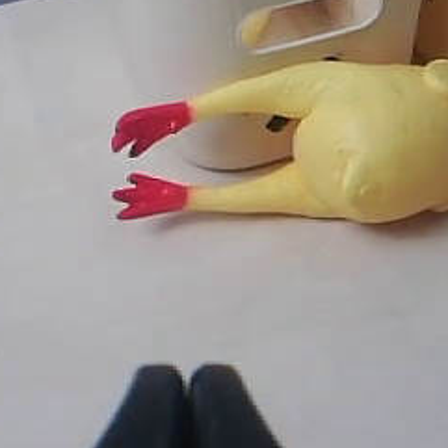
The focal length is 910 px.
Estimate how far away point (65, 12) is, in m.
0.70
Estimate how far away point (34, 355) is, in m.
0.47
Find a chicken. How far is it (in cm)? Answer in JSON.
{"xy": [395, 142], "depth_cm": 45.3}
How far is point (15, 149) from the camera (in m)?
0.59
